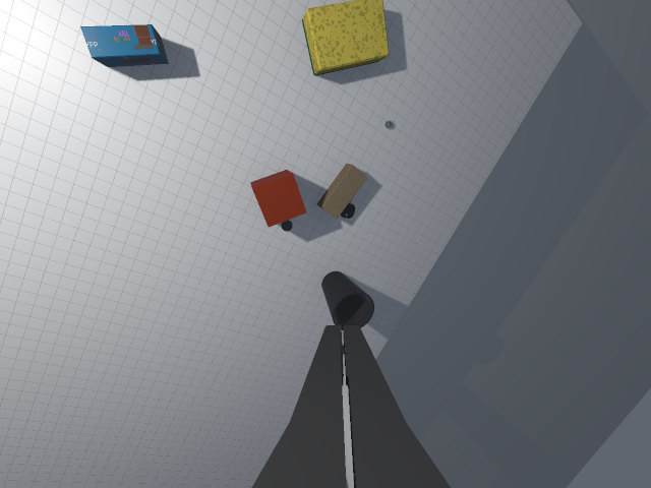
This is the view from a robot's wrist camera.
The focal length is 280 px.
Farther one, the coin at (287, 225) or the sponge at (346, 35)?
coin

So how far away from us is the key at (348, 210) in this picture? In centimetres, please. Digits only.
45.4

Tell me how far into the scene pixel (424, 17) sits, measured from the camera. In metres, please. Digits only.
0.393

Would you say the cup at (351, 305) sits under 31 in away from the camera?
yes

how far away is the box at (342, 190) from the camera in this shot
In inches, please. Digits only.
16.3

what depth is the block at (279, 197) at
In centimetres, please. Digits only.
36.3

